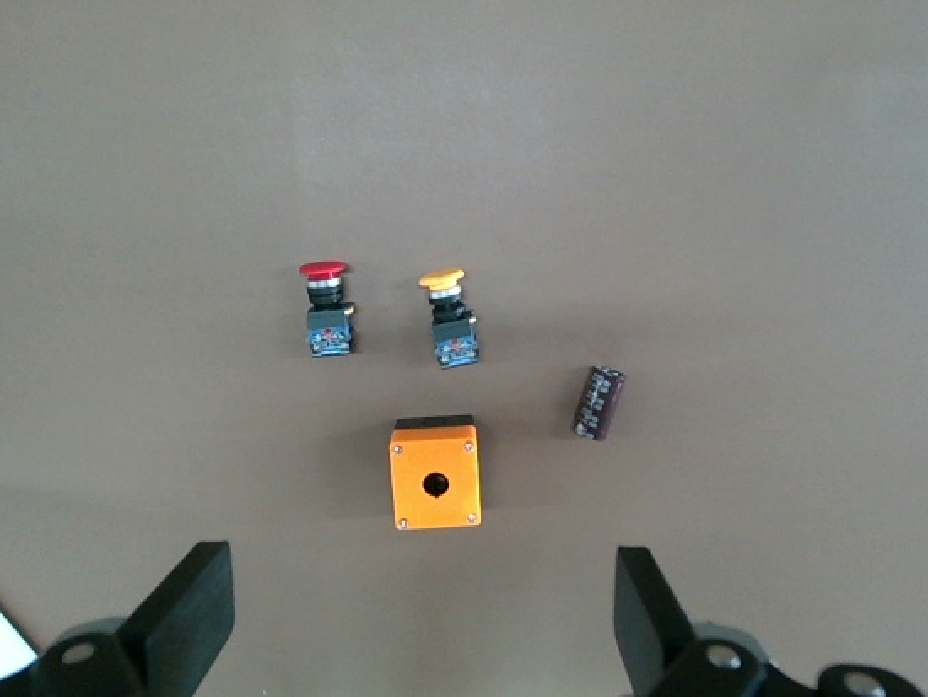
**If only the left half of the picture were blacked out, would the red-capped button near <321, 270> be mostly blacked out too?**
yes

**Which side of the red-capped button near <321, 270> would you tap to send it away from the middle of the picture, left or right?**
right

